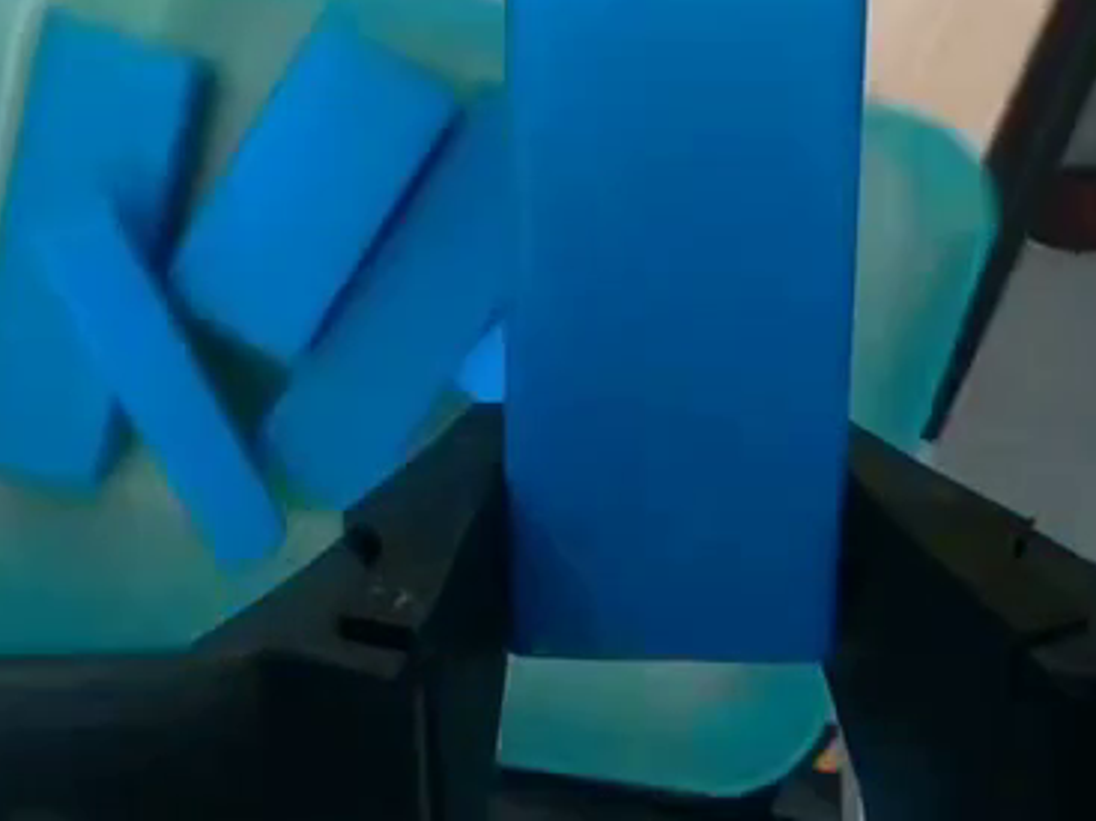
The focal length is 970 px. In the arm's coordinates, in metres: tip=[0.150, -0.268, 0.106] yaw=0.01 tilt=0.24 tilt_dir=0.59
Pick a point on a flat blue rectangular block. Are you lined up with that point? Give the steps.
Flat blue rectangular block: at (685, 300)
Spot straight below the gripper: (647, 461)
Offset right in the picture ≈ -0.004 m
Offset up in the picture ≈ 0.024 m
Picture right, in the arm's axes = (cos(yaw), sin(yaw)) = (cos(0.01), sin(0.01)) = (1.000, 0.010)
Picture up, in the arm's axes = (-sin(yaw), cos(yaw)) = (-0.010, 1.000)
Move = offset right * picture right + offset up * picture up = -0.004 * (1.000, 0.010) + 0.024 * (-0.010, 1.000) = (-0.004, 0.024) m
Target = tip + move = (0.150, -0.268) + (-0.004, 0.024) = (0.146, -0.244) m
Distance to move = sqrt((-0.004)^2 + 0.024^2) = 0.024 m
Lined up (within 0.02 m)? 0.024 >= 0.02, so no
